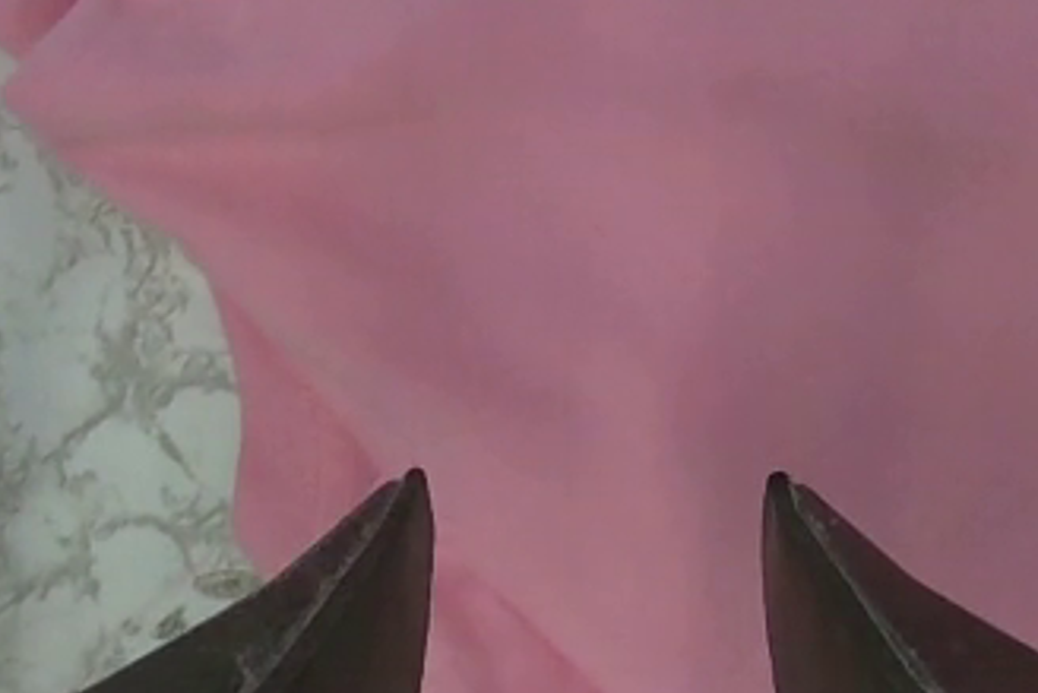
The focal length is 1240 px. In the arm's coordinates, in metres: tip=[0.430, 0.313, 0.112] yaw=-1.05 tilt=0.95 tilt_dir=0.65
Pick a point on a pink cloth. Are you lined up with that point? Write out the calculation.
Pink cloth: pixel (688, 39)
Spot straight below the gripper: (672, 484)
Offset right in the image: about 0.006 m
Offset up in the image: about 0.079 m
Image right, in the arm's axes = (cos(yaw), sin(yaw)) = (cos(-1.05), sin(-1.05)) = (0.498, -0.867)
Image up, in the arm's axes = (-sin(yaw), cos(yaw)) = (0.867, 0.498)
Move = offset right * image right + offset up * image up = 0.006 * (0.498, -0.867) + 0.079 * (0.867, 0.498) = (0.071, 0.034) m
Goal = tip + move = (0.430, 0.313) + (0.071, 0.034) = (0.501, 0.347) m
Distance to move = sqrt(0.071^2 + 0.034^2) = 0.079 m
Lined up (within 0.02 m)? 0.079 >= 0.02, so no
